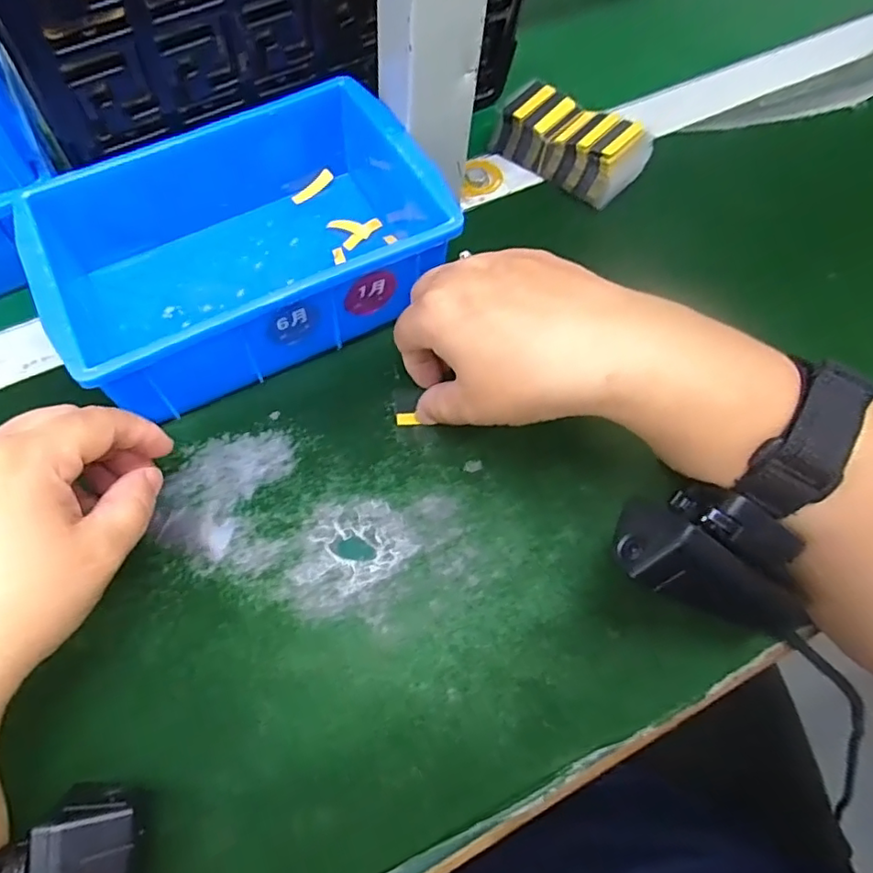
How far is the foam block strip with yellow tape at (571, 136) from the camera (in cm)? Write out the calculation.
Endpoints: (505, 104), (638, 176)
Physical size ≈ 10.0 cm
Size in pixels = √((638 - 505)² + (176 - 104)²) = 151 px
Focal length ≈ 570 px
Depth = focal length × physical size / size in pixels = 570 × 10.0 / 151 = 37.7 cm
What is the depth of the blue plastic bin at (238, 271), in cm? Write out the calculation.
Endpoints: (43, 327), (429, 158)
Physical size ≈ 23.2 cm
Size in pixels = √((429 - 43)² + (327 - 158)²) = 421 px
Depth = focal length × physical size / size in pixels = 570 × 23.2 / 421 = 31.4 cm
